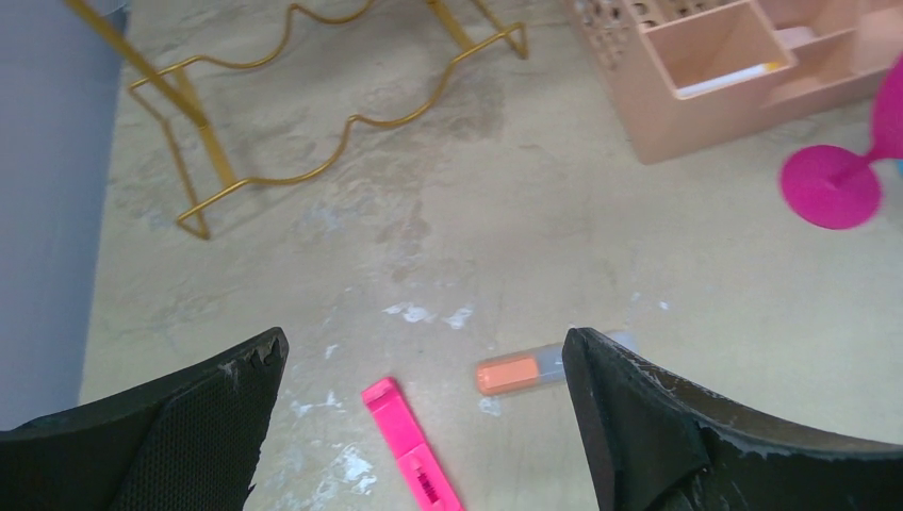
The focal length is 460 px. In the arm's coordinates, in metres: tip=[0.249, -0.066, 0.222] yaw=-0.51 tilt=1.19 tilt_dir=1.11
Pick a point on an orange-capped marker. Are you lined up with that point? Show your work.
Orange-capped marker: at (526, 373)
Where the gripper would land, going straight down: (478, 389)
Offset right in the image ≈ 0.034 m
Offset up in the image ≈ 0.010 m
Image right, in the arm's axes = (cos(yaw), sin(yaw)) = (cos(-0.51), sin(-0.51)) = (0.873, -0.488)
Image up, in the arm's axes = (-sin(yaw), cos(yaw)) = (0.488, 0.873)
Move = offset right * image right + offset up * image up = 0.034 * (0.873, -0.488) + 0.010 * (0.488, 0.873) = (0.035, -0.008) m
New position = tip + move = (0.249, -0.066) + (0.035, -0.008) = (0.284, -0.074) m
Distance to move = sqrt(0.035^2 + (-0.008)^2) = 0.036 m
Lined up (within 0.02 m)? 0.036 >= 0.02, so no
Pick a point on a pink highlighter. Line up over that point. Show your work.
Pink highlighter: at (410, 448)
Where the gripper would land, going straight down: (478, 389)
Offset right in the image ≈ -0.050 m
Offset up in the image ≈ -0.041 m
Image right, in the arm's axes = (cos(yaw), sin(yaw)) = (cos(-0.51), sin(-0.51)) = (0.873, -0.488)
Image up, in the arm's axes = (-sin(yaw), cos(yaw)) = (0.488, 0.873)
Move = offset right * image right + offset up * image up = -0.050 * (0.873, -0.488) + (-0.041) * (0.488, 0.873) = (-0.064, -0.011) m
New position = tip + move = (0.249, -0.066) + (-0.064, -0.011) = (0.185, -0.077) m
Distance to move = sqrt((-0.064)^2 + (-0.011)^2) = 0.065 m
Lined up before the move (within 0.02 m)? 0.065 >= 0.02, so no
